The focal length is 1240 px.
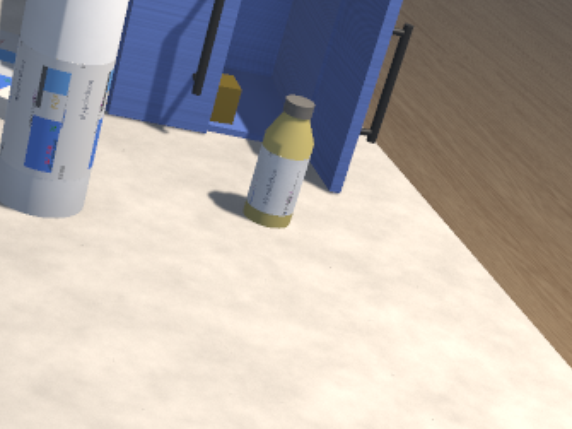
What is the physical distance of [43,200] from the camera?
1163 mm

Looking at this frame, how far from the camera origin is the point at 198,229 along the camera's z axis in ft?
4.064

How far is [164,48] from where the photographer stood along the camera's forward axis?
1.416 metres

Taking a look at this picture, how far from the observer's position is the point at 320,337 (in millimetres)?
1109

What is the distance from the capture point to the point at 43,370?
94.5 centimetres

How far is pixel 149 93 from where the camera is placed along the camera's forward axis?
1.436 metres
